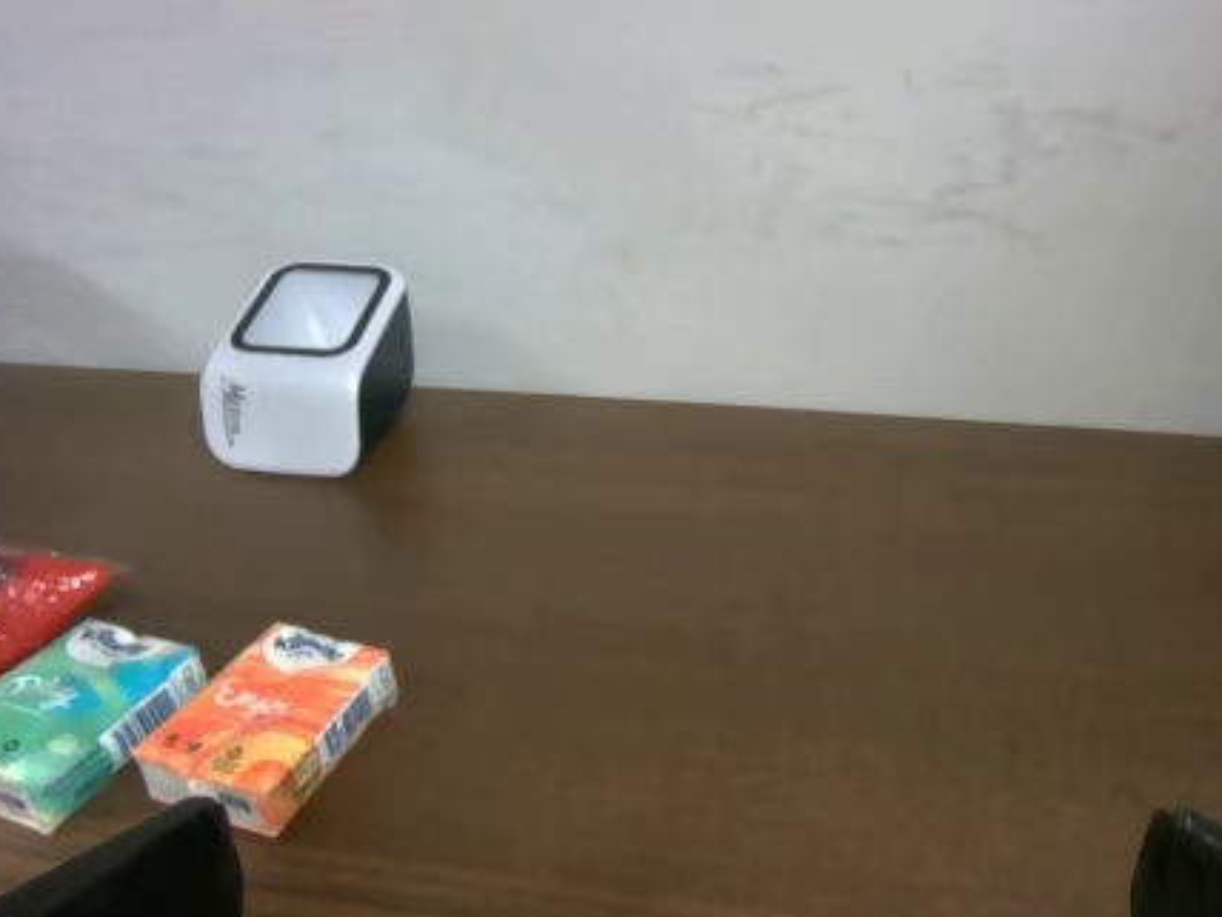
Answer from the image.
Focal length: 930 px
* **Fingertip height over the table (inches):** 6.6
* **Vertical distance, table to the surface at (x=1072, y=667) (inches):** 0.0
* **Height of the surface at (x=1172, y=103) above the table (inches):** 8.0
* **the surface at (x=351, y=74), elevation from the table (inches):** 7.7
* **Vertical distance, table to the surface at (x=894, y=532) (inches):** 0.0
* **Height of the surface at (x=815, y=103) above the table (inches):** 7.6
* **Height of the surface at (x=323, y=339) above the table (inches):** 2.7
